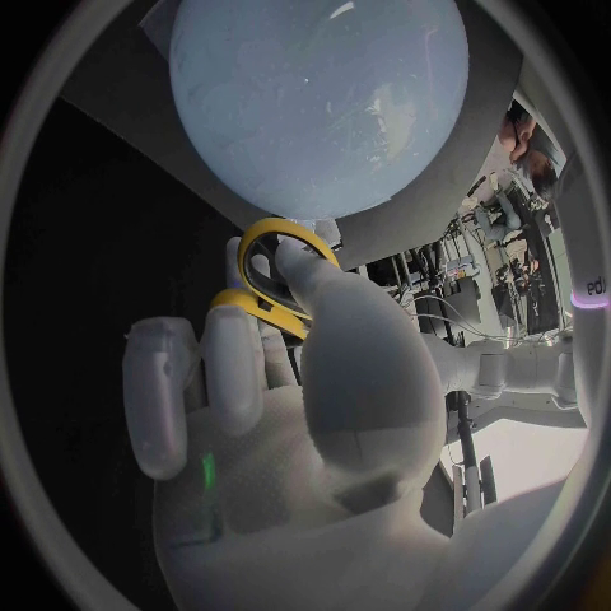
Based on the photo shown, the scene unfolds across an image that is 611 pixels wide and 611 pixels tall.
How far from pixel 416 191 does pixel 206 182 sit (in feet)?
1.418

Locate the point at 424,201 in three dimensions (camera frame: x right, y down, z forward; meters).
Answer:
(0.314, -0.209, 0.338)

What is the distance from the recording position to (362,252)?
0.541 m

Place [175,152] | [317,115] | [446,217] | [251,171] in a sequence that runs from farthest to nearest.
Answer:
[446,217], [175,152], [251,171], [317,115]

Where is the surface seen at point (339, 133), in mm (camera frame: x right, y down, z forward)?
(15, -52, 52)

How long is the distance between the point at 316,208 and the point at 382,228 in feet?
1.426

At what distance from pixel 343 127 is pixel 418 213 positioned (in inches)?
18.59

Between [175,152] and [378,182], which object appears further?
[175,152]

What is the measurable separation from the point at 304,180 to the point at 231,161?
37 millimetres

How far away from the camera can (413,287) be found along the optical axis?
1.108 m

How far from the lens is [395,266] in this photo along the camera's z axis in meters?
1.450

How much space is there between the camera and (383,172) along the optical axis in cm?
6.7

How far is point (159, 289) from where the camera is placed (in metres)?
0.359

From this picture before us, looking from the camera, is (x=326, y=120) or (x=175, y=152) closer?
(x=326, y=120)

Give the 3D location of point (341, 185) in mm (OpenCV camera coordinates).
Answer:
(20, -45, 73)

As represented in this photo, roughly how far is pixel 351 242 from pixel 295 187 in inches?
17.31

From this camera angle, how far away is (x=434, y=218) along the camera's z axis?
0.394 metres

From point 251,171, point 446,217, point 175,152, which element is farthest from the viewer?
point 446,217

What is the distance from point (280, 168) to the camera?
6.7 cm

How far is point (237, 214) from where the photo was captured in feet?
1.005

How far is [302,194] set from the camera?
0.255ft

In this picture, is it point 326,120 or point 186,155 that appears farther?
point 186,155

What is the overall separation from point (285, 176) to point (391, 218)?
1.427ft
